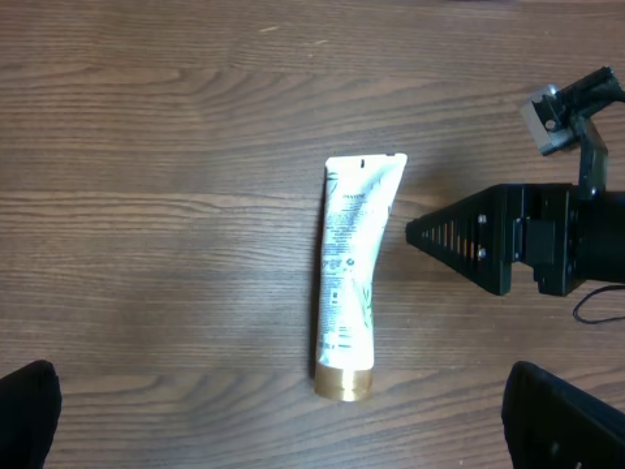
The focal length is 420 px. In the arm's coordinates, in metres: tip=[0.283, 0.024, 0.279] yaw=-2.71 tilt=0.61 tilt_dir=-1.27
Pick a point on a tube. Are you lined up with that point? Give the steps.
Tube: pixel (363, 176)
Where the gripper would land if it went straight down: (242, 321)
Gap right in the image ≈ 0.104 m
Gap up in the image ≈ 0.127 m
Image right, in the arm's axes = (cos(yaw), sin(yaw)) = (cos(-2.71), sin(-2.71)) = (-0.908, -0.418)
Image up, in the arm's axes = (-sin(yaw), cos(yaw)) = (0.418, -0.908)
Move = gap right × image right + gap up × image up = 0.104 × (-0.908, -0.418) + 0.127 × (0.418, -0.908) = (-0.041, -0.159) m
New position = tip + move = (0.283, 0.024) + (-0.041, -0.159) = (0.242, -0.135) m
Distance to move = √((-0.041)² + (-0.159)²) = 0.164 m
Lined up (within 0.02 m)? 0.164 ≥ 0.02, so no
